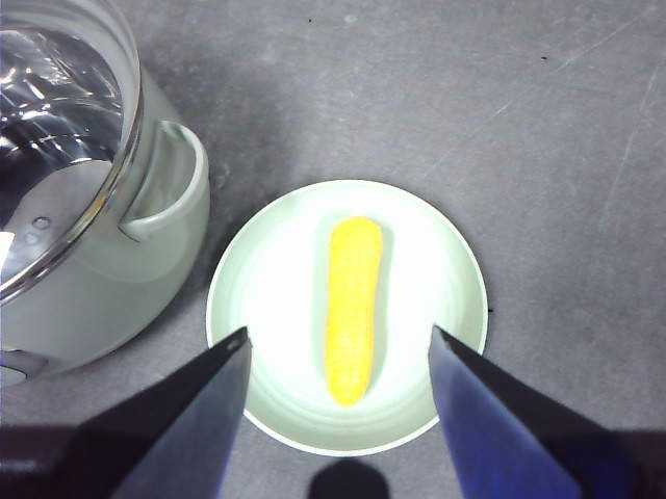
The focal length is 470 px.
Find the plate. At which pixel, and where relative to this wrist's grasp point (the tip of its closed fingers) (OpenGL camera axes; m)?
(250, 282), offset (-0.070, -0.001, -0.228)

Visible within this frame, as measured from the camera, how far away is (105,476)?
0.205 feet

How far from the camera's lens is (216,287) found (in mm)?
345

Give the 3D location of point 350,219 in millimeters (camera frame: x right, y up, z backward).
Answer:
(6, 21, -345)

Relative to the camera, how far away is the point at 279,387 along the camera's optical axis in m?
0.34

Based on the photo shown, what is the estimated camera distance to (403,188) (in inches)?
15.41

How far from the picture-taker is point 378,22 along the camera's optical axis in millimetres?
459

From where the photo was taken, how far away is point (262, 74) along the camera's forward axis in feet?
1.46

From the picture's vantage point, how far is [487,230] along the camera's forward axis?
14.66 inches

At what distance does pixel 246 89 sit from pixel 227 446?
1.272ft

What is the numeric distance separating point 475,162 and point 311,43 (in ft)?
0.65

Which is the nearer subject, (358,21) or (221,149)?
(221,149)

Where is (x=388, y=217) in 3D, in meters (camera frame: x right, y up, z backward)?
(0.037, 0.024, -0.370)

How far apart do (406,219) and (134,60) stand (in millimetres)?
213

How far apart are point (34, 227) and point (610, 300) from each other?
450 millimetres

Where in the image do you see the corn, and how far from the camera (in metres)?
(352, 311), 0.317 metres

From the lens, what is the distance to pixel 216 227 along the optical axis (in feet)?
1.28

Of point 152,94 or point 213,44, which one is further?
point 213,44
